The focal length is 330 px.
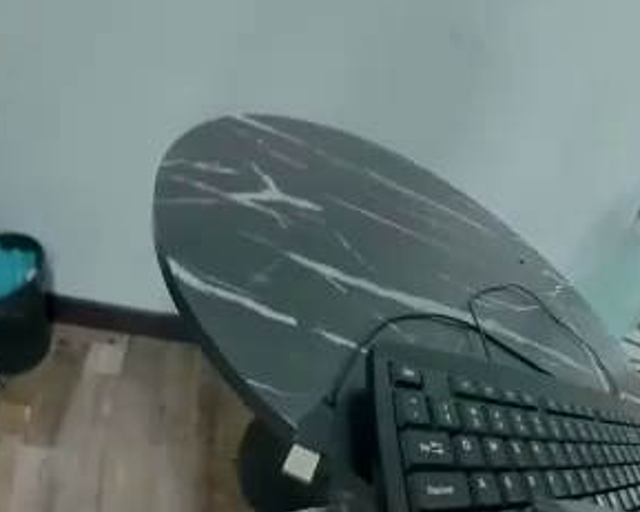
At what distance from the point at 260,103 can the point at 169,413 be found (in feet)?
2.398

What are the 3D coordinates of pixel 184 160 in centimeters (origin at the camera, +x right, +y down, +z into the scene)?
(-12.1, -8.5, 31.8)

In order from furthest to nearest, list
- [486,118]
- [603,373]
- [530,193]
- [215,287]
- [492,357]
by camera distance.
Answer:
[530,193]
[486,118]
[603,373]
[492,357]
[215,287]

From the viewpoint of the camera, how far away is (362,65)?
64.8cm

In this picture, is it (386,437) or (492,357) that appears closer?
(386,437)

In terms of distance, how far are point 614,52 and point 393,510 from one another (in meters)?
1.036

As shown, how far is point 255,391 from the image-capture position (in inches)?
5.96

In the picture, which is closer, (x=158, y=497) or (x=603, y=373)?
(x=603, y=373)

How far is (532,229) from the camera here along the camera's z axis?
86.6 cm

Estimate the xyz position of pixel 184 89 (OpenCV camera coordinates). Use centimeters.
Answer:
(-25.6, -30.4, 63.9)

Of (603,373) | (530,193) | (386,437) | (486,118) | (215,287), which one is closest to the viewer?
(386,437)

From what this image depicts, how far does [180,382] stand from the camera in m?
0.906

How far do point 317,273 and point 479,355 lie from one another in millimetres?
145

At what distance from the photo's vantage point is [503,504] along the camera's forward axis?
0.103m

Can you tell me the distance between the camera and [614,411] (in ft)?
0.636

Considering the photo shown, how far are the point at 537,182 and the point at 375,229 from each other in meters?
0.696

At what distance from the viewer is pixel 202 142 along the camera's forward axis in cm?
36.6

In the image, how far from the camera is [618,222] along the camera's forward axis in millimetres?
853

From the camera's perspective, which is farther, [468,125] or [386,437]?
[468,125]

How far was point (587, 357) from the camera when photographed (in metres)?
0.340

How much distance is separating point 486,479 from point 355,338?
4.53 inches

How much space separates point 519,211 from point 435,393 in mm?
869

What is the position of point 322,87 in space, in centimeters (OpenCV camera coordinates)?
(-1.0, -32.3, 66.5)
